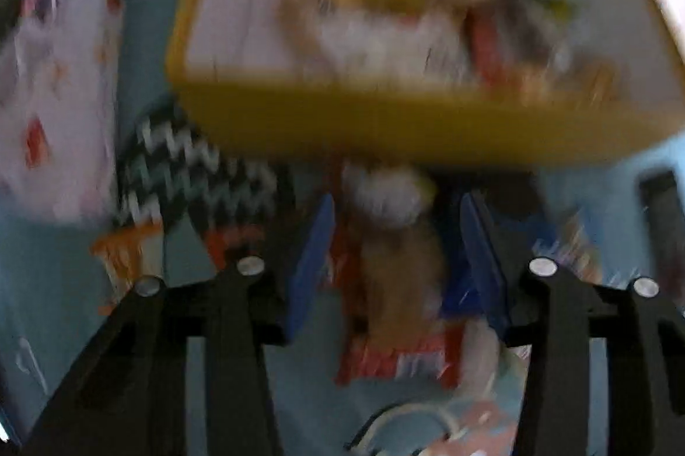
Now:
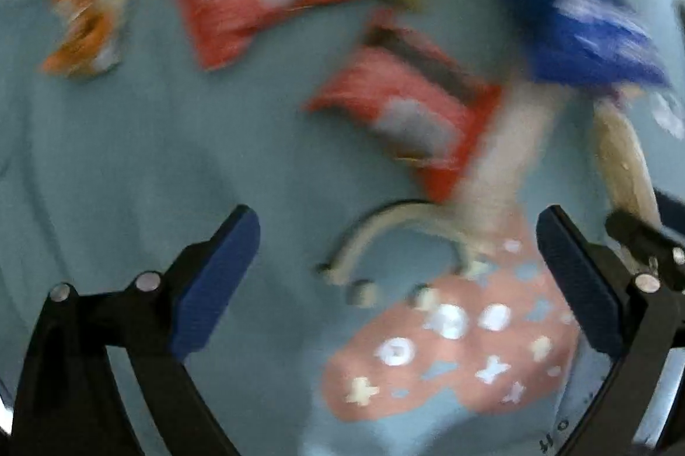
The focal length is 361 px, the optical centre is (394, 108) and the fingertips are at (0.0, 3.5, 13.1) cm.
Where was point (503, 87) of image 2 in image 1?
[468, 320]
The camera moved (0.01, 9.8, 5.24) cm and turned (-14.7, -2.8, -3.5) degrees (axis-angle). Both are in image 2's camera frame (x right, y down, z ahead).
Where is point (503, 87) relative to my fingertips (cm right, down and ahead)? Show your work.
In image 1: (468, 320)
Lens distortion: too large to triangulate
Estimated depth ≈ 16.1 cm
Right of the camera ≈ 5.0 cm
Down from the camera ≈ -1.0 cm
Offset = (right, down, depth) - fingertips = (5.0, -1.0, 16.1) - (0.0, 3.5, 13.1) = (5.0, -4.5, 3.0) cm
Between the fingers? no
